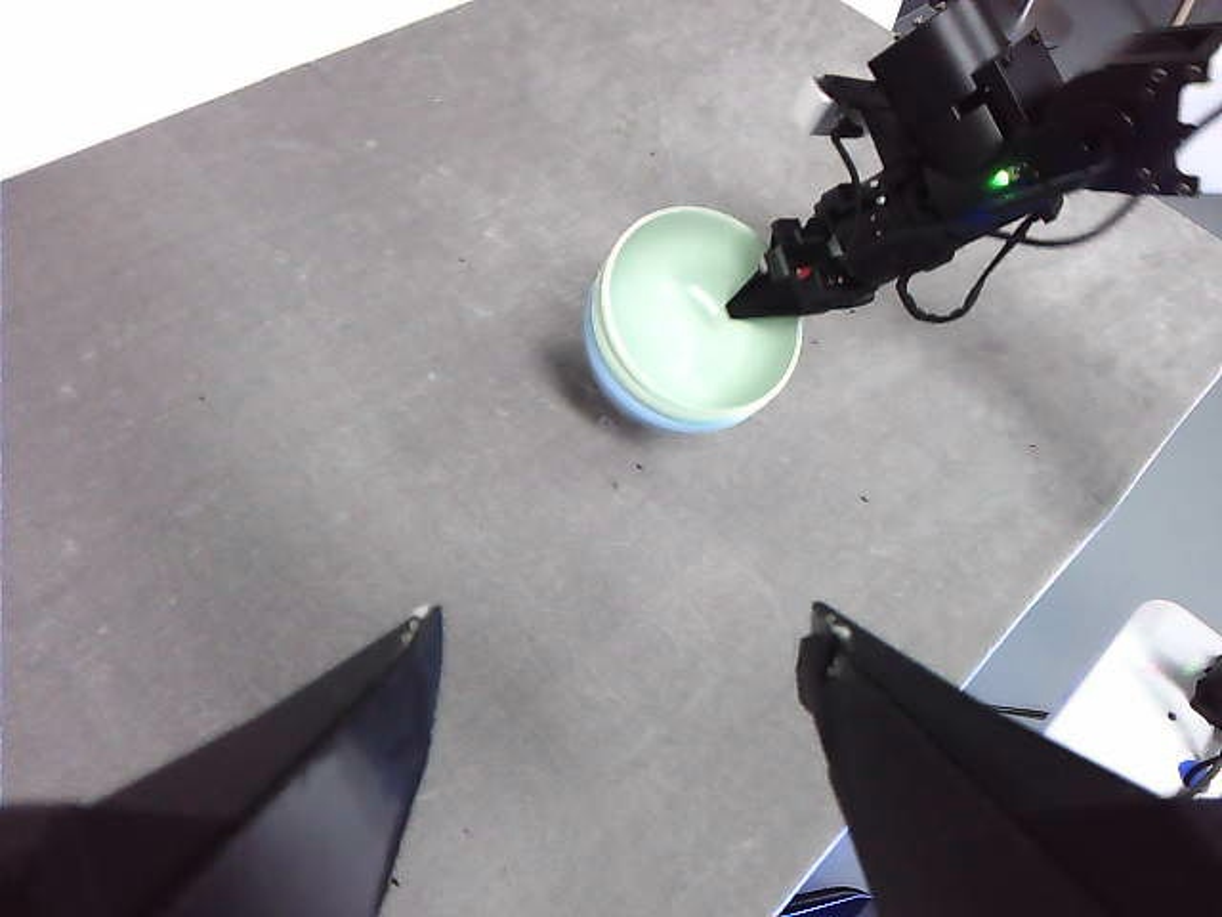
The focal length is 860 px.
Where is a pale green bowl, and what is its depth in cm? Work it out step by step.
Pixel: (697, 363)
Edge pixels: (643, 218), (741, 419)
Span in pixels = sqrt((741 - 643)^2 + (419 - 218)^2) = 224 px
Actual span ≈ 14.9 cm
Distance from the camera = focal length * actual span / span in pixels = 860 * 14.9 / 224 = 57.2 cm
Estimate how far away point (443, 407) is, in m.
0.642
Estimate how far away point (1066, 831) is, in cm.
7.0
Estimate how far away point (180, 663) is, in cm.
51.5
